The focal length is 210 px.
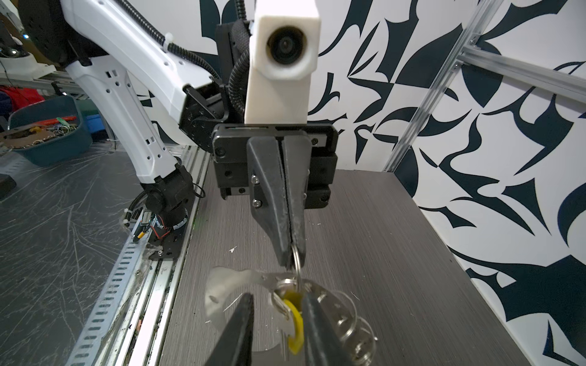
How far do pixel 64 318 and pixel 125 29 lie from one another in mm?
437

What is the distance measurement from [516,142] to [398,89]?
0.326m

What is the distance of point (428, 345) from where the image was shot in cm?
40.5

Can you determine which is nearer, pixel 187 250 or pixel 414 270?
pixel 187 250

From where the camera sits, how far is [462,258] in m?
0.581

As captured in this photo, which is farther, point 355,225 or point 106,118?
point 355,225

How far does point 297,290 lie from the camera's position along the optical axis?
0.105 metres

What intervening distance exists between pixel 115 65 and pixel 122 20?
90 mm

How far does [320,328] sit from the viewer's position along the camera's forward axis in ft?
0.227

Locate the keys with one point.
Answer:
(297, 317)

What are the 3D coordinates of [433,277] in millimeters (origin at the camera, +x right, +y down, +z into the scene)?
(387, 218, 515)

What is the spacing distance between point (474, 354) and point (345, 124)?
63.8cm

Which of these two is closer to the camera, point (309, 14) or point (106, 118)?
point (309, 14)

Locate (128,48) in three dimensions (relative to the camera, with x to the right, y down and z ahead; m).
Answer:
(-0.191, -0.162, 0.259)

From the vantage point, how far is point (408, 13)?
547 mm

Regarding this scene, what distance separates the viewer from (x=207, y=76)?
279 millimetres

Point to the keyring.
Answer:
(296, 253)

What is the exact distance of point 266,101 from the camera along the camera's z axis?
15.4 centimetres

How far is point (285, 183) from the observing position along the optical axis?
133 mm
